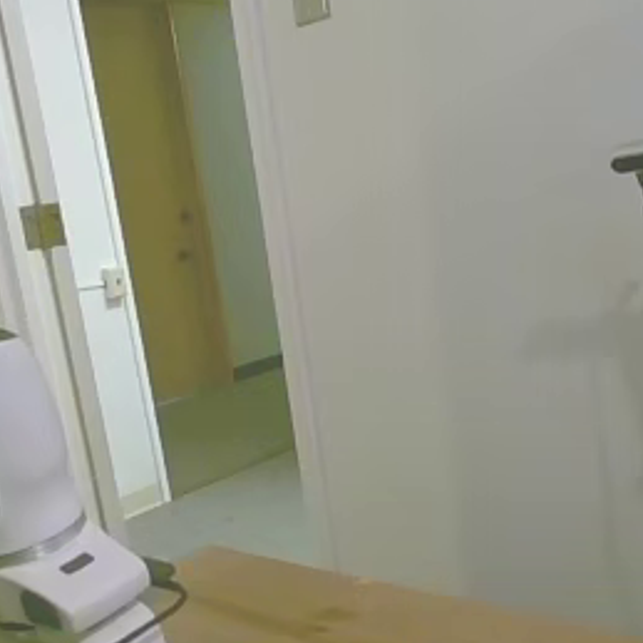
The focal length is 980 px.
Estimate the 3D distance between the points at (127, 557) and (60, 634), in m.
0.061
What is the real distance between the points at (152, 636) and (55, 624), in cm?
5.9
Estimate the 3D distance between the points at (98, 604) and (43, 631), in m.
0.051
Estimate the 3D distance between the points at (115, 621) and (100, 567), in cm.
3.5
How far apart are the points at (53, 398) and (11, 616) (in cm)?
13.7
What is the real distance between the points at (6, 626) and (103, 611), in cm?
8.8
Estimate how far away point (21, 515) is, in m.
0.588
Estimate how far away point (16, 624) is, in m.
0.623
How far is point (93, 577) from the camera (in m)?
0.594
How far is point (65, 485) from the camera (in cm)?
61.4
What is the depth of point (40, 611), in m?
0.588
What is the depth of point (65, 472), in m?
0.614
